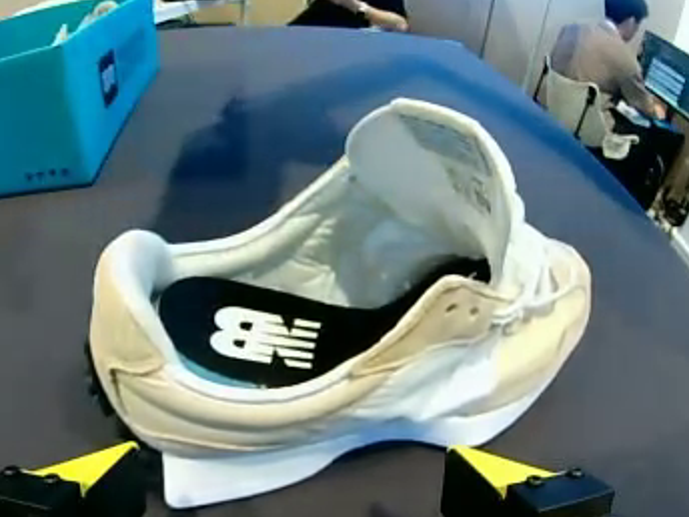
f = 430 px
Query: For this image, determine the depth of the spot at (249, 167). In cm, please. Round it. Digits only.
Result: 38
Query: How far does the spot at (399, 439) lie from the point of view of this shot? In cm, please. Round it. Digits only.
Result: 21
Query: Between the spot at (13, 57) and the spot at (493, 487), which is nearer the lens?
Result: spot at (493, 487)
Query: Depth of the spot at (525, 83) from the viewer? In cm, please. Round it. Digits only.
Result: 199
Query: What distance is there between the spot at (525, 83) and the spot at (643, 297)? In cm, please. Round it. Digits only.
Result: 205
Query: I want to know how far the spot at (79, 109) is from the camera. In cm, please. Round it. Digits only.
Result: 30
